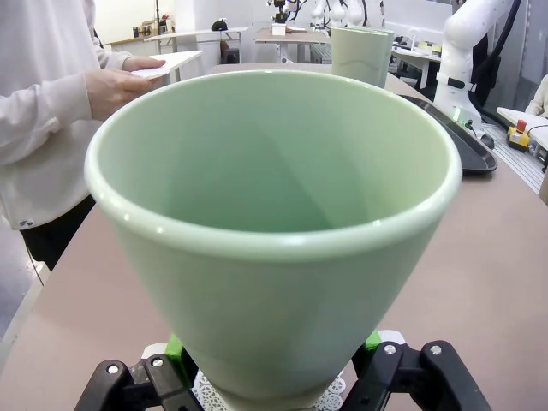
Operator: Please tell me the depth of pixel (312, 116) as seen from the camera.
A: 17.5 cm B: 10.2 cm
Robot: B
Operator: Does pixel (534, 194) appear closer to the camera than pixel (146, 26) in this picture?
A: Yes B: No
Robot: A
Operator: What is the true 3D distance from pixel (169, 126) to pixel (16, 134)?
A: 85.6 cm B: 39.6 cm C: 18.3 cm
Robot: B
Operator: Report the depth difference of pixel (16, 134) with respect to pixel (214, 181).
A: 20.3 cm B: 30.6 cm
Robot: A
Operator: Now find how far pixel (324, 136) is from pixel (534, 194).
A: 79.3 cm B: 43.5 cm
Robot: B
Operator: Please report the distance between the lens and pixel (324, 136).
A: 21.9 cm B: 10.4 cm
Robot: B
Operator: Find the depth of pixel (169, 126).
A: 21.4 cm B: 9.1 cm C: 6.0 cm D: 14.0 cm
Robot: B
